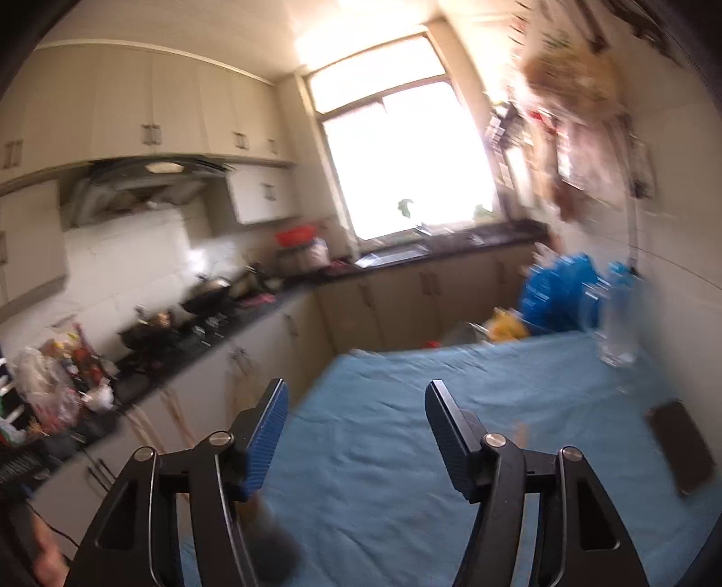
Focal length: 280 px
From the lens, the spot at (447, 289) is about 146.0 centimeters away.
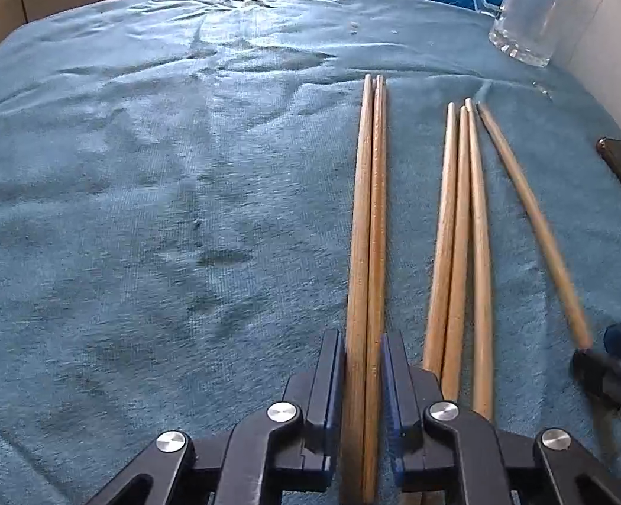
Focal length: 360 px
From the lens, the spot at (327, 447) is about 7.1 centimeters away.
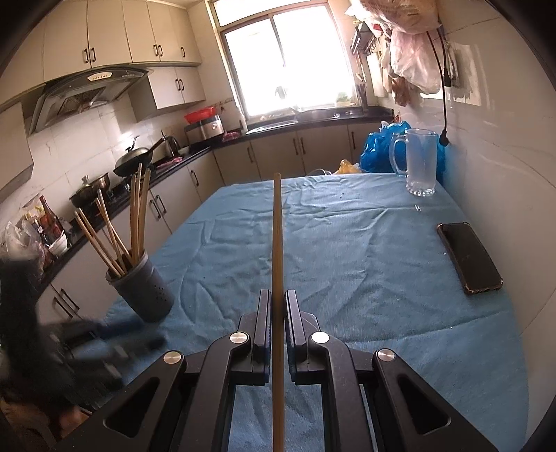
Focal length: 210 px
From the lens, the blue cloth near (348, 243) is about 34.8 centimeters away.
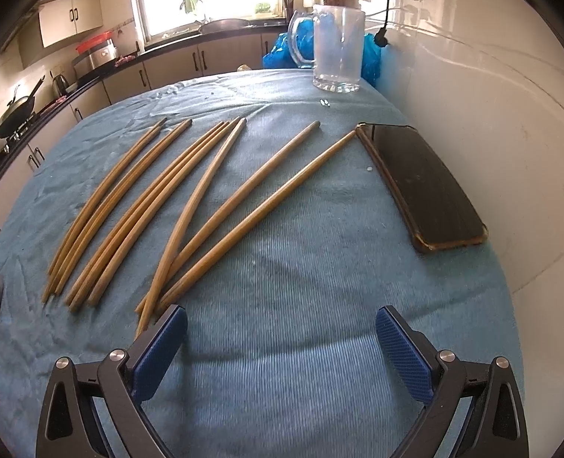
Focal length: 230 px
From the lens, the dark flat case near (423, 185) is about 16.4 centimeters away.
